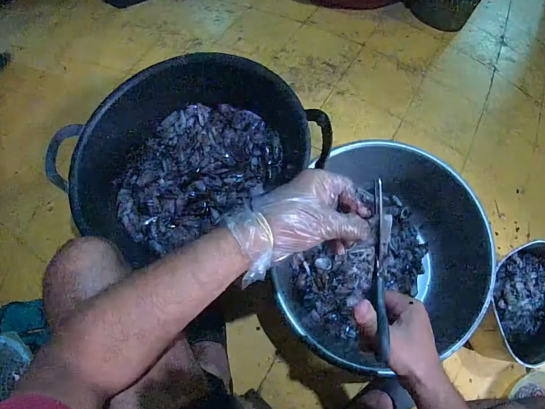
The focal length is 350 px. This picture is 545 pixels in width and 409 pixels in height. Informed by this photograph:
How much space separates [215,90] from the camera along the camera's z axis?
670 mm

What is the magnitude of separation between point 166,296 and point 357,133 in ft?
2.35

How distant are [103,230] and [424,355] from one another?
1.786 feet

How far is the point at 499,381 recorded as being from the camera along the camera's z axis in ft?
2.07

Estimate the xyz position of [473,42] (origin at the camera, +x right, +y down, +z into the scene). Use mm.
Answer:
(690, -616, 989)

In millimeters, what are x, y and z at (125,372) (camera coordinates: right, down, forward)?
(-130, 139, 253)

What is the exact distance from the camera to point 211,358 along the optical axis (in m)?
0.62

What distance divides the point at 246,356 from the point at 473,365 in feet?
1.77

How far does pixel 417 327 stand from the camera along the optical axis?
32.9cm

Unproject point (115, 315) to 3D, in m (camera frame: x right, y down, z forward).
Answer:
(-0.133, 0.087, 0.257)

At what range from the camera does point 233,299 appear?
748mm

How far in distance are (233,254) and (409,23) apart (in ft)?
3.69

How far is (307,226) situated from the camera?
31.6cm

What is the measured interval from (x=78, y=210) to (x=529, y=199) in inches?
43.16

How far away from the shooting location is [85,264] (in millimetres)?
327

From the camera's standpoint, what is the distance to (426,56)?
95.7 cm

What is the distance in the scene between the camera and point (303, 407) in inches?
25.69

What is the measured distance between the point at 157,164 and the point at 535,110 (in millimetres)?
1161
